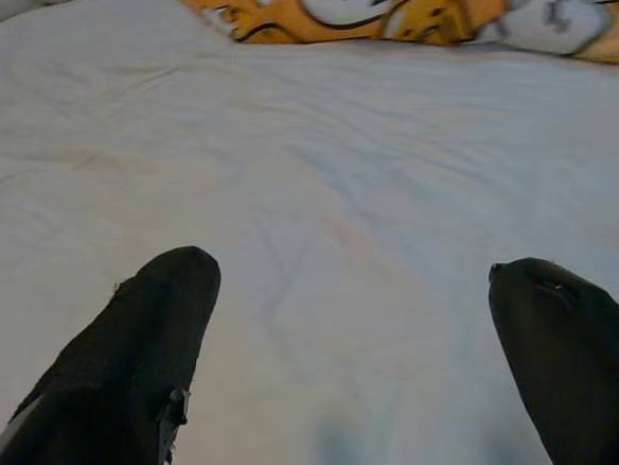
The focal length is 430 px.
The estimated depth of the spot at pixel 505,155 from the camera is 14.1 inches.
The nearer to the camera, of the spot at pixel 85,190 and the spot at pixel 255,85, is the spot at pixel 85,190.
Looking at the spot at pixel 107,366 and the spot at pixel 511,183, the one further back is the spot at pixel 511,183.
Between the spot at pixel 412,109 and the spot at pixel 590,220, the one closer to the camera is the spot at pixel 590,220.
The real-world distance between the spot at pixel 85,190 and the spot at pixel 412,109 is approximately 13.0 inches.
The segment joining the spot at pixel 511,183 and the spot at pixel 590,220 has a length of 2.4 inches.
